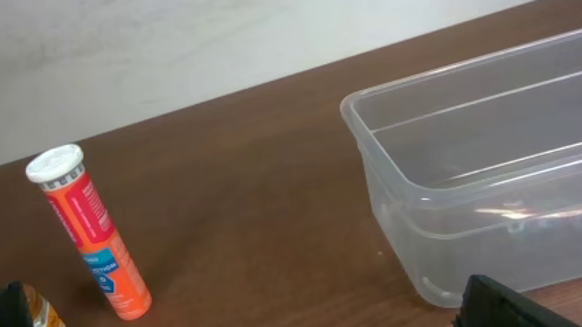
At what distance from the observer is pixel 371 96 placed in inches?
12.31

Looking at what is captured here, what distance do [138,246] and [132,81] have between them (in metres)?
0.285

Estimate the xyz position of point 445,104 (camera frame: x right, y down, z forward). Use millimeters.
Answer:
(112, -43, 334)

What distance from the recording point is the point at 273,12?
0.589 m

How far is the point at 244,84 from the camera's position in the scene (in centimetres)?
63.0

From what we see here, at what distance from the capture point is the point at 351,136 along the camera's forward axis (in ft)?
1.535

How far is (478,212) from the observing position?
0.228 m

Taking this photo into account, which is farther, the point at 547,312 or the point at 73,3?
the point at 73,3

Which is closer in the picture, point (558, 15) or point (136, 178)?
point (136, 178)

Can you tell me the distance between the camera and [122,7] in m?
0.536

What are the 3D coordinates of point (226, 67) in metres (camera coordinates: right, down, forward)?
(-0.091, -0.134, 0.611)

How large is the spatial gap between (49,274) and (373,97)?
0.314 metres

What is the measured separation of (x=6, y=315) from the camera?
0.082 metres

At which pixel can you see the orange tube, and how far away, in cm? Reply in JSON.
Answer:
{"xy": [91, 233], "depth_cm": 27.2}

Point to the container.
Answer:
[534, 164]

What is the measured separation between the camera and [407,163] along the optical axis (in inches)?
13.81

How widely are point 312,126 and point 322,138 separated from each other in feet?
0.096

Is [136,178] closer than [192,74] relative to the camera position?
Yes

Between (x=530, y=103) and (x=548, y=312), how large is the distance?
0.310 m
